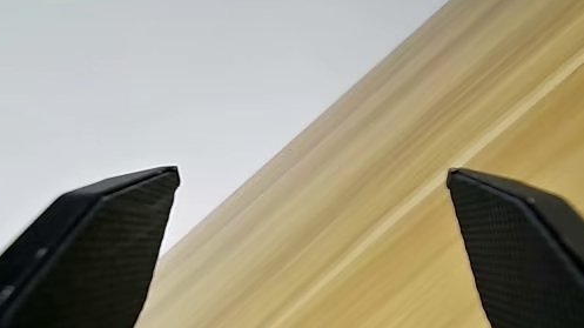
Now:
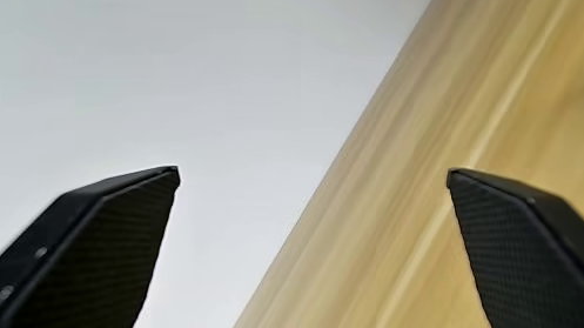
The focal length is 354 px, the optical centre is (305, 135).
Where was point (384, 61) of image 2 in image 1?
[436, 0]
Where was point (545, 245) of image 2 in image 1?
on the gripper
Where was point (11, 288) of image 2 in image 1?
on the gripper
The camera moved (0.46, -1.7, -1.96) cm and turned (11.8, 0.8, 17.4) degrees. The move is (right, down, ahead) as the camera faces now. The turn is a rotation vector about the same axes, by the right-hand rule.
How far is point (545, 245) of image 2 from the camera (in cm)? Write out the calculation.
In image 1: it moves with the camera, so can't triangulate
Estimated depth ≈ 6.0 cm
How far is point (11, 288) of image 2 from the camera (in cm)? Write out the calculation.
In image 1: it moves with the camera, so can't triangulate
Estimated depth ≈ 5.0 cm
